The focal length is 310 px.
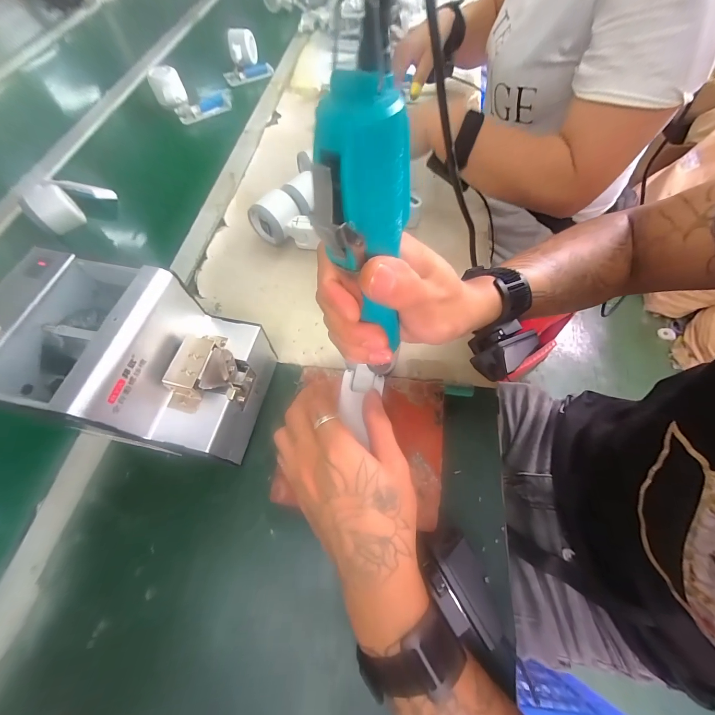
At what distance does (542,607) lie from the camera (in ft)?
1.172

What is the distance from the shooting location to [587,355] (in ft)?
3.663

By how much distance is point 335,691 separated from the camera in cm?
23.4

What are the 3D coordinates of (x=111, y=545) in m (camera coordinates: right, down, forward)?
(-0.220, 0.168, 0.274)

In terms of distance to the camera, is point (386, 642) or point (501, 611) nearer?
point (386, 642)

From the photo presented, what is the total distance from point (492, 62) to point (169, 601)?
0.746 meters

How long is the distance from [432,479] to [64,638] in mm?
324

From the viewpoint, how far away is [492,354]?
254 millimetres

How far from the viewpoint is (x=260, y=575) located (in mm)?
273

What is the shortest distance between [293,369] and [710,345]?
1.372 m

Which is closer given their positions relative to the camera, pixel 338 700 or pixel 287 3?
pixel 338 700

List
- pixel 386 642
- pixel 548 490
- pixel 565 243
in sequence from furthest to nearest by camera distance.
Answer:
pixel 548 490 → pixel 565 243 → pixel 386 642

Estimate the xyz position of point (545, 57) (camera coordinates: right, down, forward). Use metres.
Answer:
(0.232, -0.370, 0.377)

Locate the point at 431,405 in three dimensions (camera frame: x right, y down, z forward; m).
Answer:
(0.071, 0.046, 0.295)

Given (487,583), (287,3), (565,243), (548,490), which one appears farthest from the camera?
(287,3)

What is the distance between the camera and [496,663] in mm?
223

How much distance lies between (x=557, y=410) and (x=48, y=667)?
0.607 metres

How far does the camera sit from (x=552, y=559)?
0.353 m

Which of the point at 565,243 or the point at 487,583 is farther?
the point at 565,243

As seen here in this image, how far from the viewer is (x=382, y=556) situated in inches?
7.75

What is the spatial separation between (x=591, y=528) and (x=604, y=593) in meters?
0.063

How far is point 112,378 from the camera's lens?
21.0 centimetres

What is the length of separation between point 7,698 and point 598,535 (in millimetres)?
552
